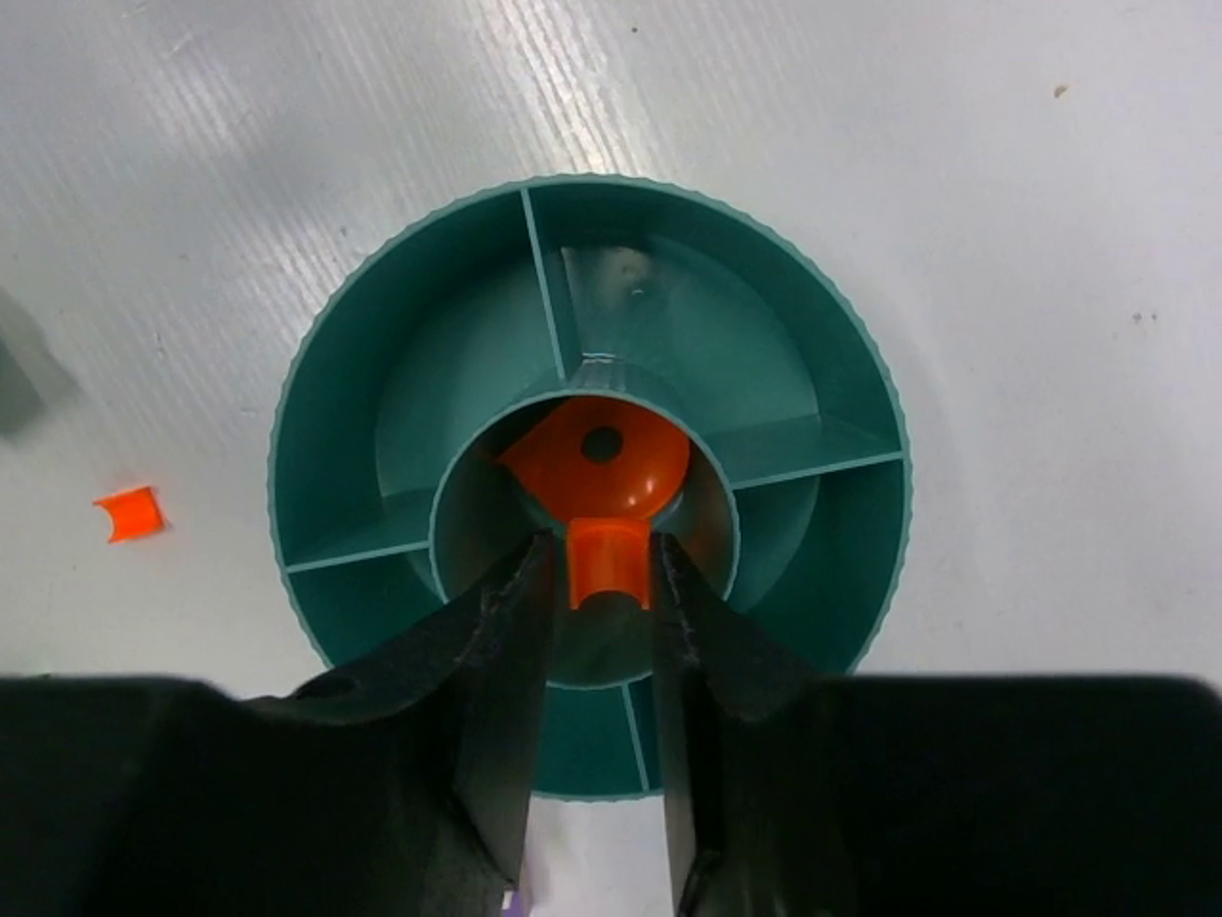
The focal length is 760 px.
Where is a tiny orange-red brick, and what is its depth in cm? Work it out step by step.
Location: (611, 566)
Edges: (609, 520), (609, 593)
Span in pixels = 593 − 520 = 73 px
Real span ≈ 1.4 cm
Depth = focal length × real span ÷ span in pixels = 760 × 1.4 ÷ 73 = 14.6 cm
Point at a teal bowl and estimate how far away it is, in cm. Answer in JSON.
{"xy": [384, 402], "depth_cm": 23.4}
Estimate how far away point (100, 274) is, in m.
0.26
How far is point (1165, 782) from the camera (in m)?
0.03
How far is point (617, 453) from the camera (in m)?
0.22
